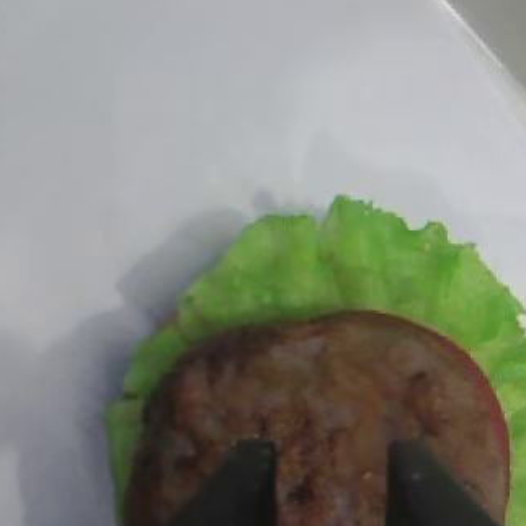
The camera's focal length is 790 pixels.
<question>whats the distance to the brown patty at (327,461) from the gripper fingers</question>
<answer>4.0 cm</answer>
